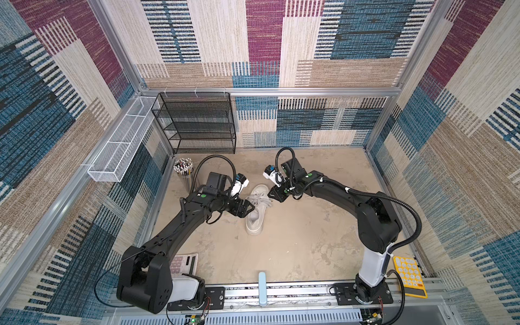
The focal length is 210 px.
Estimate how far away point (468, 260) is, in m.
0.669
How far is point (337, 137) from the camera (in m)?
1.219
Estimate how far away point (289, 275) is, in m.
0.801
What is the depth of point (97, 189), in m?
0.712
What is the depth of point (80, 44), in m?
0.650
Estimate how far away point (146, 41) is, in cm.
79.8
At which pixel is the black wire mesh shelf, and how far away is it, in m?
(190, 121), 1.105 m
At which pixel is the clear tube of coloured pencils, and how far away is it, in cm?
(184, 167), 90.5 cm
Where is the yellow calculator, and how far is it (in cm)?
(408, 266), 80.4 cm
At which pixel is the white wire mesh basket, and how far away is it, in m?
(114, 159), 0.729 m
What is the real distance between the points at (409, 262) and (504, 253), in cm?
29.7
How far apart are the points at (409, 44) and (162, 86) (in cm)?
106.6
